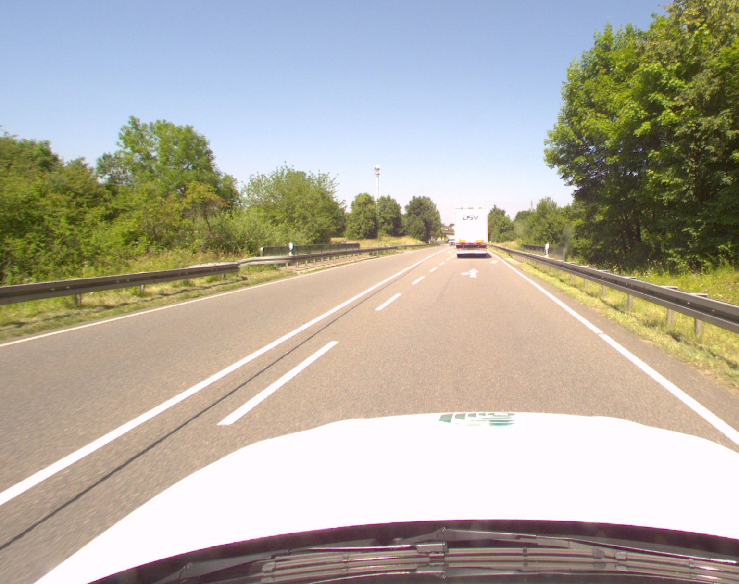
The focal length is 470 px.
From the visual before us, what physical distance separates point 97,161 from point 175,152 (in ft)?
134

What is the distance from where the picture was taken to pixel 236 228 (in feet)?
83.1

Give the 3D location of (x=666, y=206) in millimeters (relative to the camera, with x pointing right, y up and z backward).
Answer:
(10754, 2950, -14880)

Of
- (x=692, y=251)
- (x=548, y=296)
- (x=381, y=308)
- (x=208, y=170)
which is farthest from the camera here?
(x=208, y=170)

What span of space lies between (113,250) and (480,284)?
462 inches

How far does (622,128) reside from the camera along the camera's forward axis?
15.2 m

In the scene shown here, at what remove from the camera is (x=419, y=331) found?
7785 millimetres

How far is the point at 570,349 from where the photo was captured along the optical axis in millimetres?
5986

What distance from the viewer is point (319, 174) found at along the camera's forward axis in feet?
150

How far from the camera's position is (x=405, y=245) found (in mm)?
68991

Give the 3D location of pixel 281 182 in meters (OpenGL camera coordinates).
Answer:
(-7.29, 9.66, -43.17)

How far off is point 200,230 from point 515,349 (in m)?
20.4

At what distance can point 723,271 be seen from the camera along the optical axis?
1166cm

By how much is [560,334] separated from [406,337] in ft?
7.82

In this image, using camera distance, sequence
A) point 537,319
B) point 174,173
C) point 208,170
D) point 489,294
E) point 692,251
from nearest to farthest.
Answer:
point 537,319 → point 489,294 → point 692,251 → point 174,173 → point 208,170

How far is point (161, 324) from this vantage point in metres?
9.75

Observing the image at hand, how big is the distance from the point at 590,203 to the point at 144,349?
21.9 m

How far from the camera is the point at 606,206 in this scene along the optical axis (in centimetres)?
1962

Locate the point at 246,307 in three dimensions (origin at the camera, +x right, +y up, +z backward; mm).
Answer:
(-2604, -300, -11536)

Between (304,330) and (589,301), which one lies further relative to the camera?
(589,301)

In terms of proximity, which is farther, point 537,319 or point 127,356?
point 537,319

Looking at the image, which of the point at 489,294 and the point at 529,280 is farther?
the point at 529,280

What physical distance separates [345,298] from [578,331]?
6.64 m
